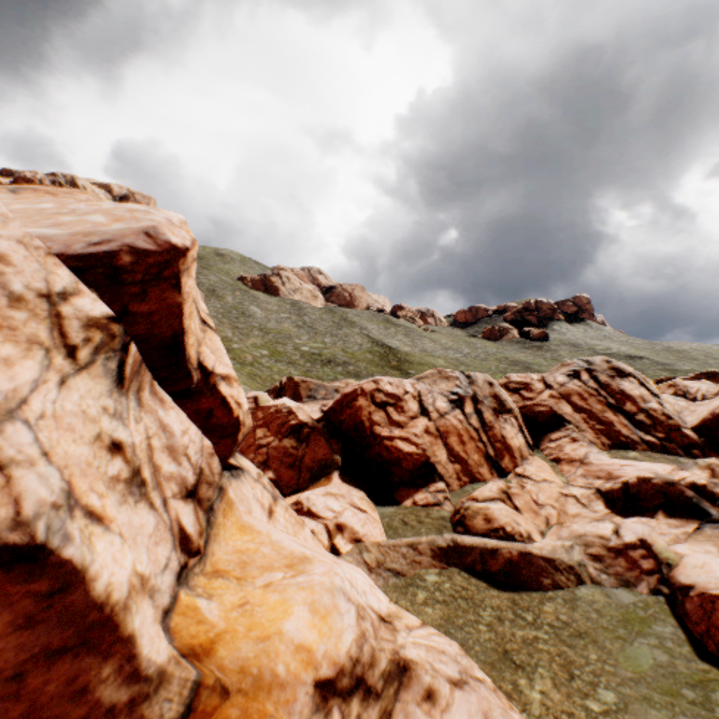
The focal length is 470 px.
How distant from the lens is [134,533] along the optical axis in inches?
345

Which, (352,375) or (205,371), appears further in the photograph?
(352,375)

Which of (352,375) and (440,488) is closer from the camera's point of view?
(440,488)

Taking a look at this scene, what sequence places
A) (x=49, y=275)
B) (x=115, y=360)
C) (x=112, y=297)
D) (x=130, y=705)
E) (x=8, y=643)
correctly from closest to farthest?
(x=8, y=643)
(x=130, y=705)
(x=49, y=275)
(x=115, y=360)
(x=112, y=297)

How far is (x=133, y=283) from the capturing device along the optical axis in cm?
1250

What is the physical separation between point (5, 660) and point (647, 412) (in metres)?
42.9

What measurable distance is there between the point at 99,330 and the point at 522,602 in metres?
18.4

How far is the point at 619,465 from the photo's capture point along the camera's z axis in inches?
1174

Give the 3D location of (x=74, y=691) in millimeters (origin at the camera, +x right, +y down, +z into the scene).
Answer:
(-3628, 4255, 6390)

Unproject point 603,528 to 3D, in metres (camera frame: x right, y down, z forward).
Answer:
(12.00, 8.29, 22.56)

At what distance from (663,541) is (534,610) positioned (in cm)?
763

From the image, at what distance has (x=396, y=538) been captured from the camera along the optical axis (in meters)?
23.6

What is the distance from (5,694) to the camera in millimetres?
5980

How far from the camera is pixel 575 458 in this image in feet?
108

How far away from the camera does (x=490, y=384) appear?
120 ft

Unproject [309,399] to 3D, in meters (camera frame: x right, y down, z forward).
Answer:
(-4.10, 3.35, 40.20)

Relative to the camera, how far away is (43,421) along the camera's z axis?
754 cm

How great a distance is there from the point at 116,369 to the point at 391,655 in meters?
7.94

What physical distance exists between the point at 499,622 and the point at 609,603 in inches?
193

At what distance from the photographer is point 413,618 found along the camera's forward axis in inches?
478

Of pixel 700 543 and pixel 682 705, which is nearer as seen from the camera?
pixel 682 705

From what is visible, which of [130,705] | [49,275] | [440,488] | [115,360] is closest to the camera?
[130,705]

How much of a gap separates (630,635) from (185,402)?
58.4 feet
